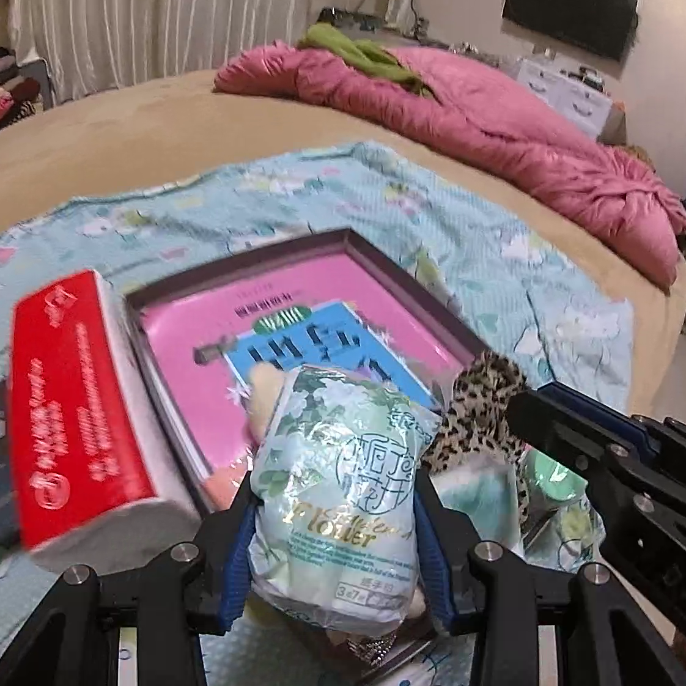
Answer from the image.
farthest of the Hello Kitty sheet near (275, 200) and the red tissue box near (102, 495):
Hello Kitty sheet
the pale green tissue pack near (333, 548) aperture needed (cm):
4.4
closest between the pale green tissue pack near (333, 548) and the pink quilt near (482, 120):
pale green tissue pack
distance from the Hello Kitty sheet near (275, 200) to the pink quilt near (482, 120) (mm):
549
